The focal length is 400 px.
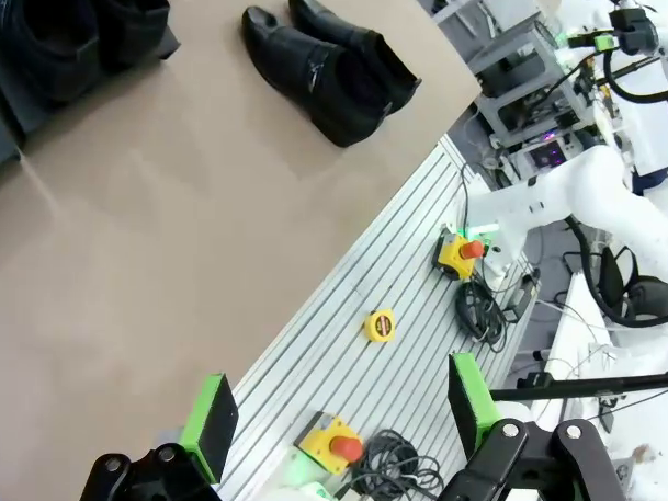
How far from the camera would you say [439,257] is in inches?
33.51

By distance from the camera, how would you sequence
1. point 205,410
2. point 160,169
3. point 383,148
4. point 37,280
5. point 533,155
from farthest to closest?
point 533,155
point 383,148
point 160,169
point 37,280
point 205,410

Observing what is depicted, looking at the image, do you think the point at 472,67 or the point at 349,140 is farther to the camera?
the point at 472,67

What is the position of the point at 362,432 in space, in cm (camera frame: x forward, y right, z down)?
(67.8, 5.2, 33.3)

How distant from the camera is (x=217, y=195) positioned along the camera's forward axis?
0.47 meters

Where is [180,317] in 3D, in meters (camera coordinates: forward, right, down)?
(0.417, -0.171, 0.074)

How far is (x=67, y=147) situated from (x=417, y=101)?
24.40 inches

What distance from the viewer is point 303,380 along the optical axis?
0.64 meters

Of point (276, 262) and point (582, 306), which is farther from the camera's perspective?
point (582, 306)

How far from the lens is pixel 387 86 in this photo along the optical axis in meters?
0.59

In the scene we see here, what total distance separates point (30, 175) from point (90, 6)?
19.6 centimetres

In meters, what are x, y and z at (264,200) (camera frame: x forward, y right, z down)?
(0.509, -0.089, -0.065)

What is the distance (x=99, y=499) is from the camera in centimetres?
7.8

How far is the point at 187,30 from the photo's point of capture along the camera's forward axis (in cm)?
48.6

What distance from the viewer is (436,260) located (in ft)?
2.86

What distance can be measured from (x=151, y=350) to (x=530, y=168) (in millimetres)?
2901

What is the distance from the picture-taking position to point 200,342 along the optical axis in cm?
42.4

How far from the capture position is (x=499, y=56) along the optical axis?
2099mm

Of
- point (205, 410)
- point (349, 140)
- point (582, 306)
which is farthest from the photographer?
point (582, 306)

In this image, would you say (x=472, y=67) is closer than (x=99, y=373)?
No

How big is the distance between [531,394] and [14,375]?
764mm

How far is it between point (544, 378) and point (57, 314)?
3.275 feet

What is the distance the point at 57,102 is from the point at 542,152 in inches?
113.53
